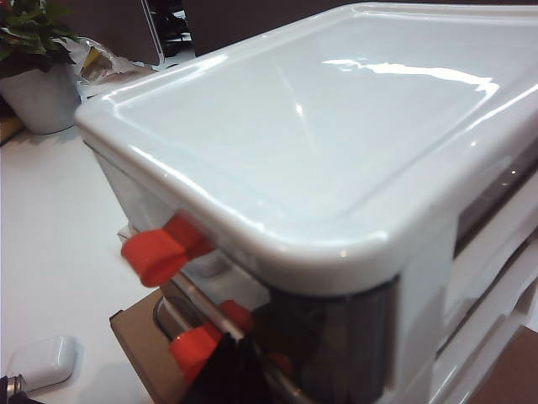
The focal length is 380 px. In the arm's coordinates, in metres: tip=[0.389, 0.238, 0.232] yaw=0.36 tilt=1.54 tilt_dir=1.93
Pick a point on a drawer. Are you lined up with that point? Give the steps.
Drawer: pixel (319, 161)
Spot straight below the gripper: (238, 349)
Gap right in the picture ≈ 0.024 m
Gap up in the picture ≈ 0.018 m
Picture right, in the arm's axes = (cos(yaw), sin(yaw)) = (cos(0.36), sin(0.36)) = (0.936, 0.352)
Picture up, in the arm's axes = (-sin(yaw), cos(yaw)) = (-0.352, 0.936)
Move = gap right × picture right + gap up × picture up = 0.024 × (0.936, 0.352) + 0.018 × (-0.352, 0.936) = (0.016, 0.025) m
Target = tip + move = (0.389, 0.238) + (0.016, 0.025) = (0.405, 0.263) m
Length of the move = √(0.016² + 0.025²) = 0.030 m
Lined up (within 0.02 m)? 0.030 ≥ 0.02, so no
